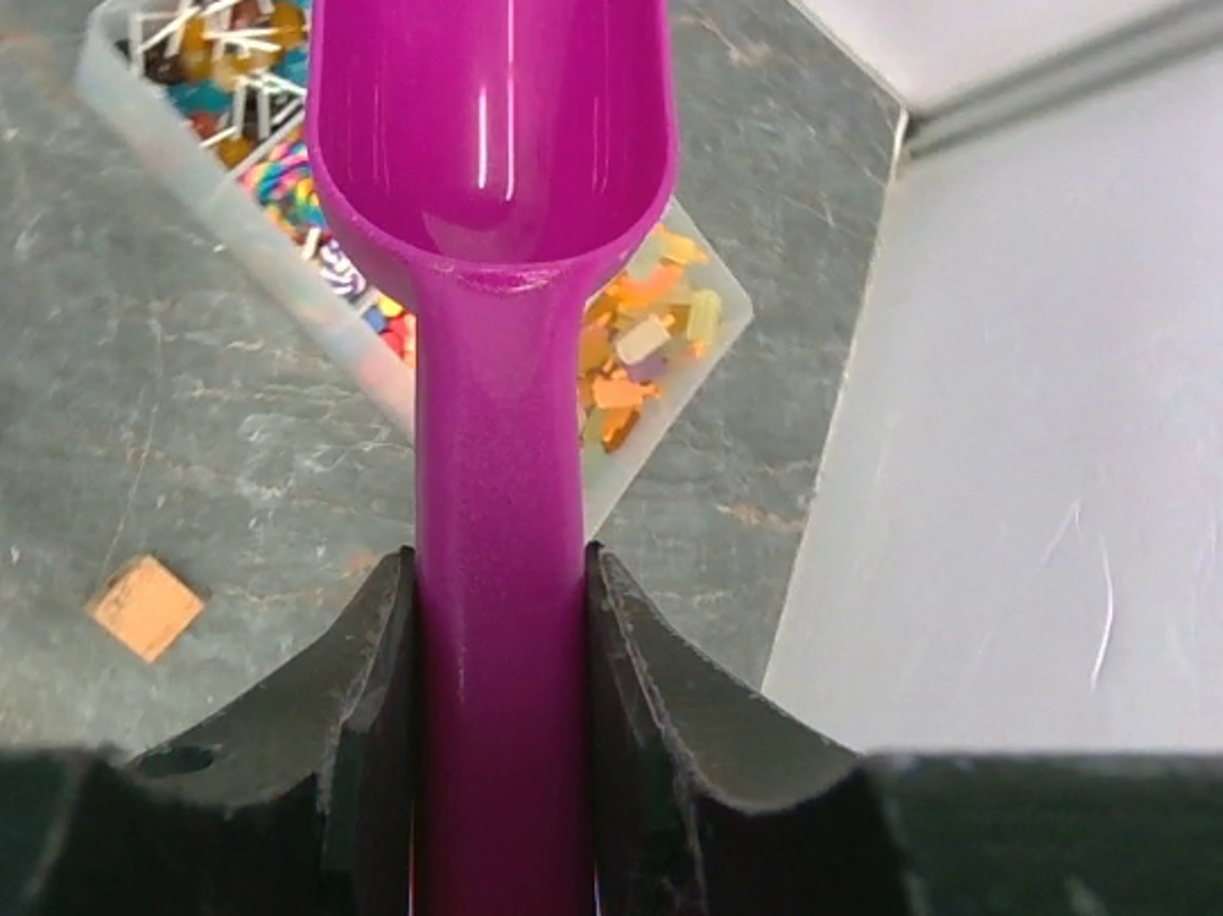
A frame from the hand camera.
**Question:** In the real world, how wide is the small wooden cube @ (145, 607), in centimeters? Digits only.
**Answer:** 3.1

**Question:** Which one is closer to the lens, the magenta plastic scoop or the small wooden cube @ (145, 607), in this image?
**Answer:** magenta plastic scoop

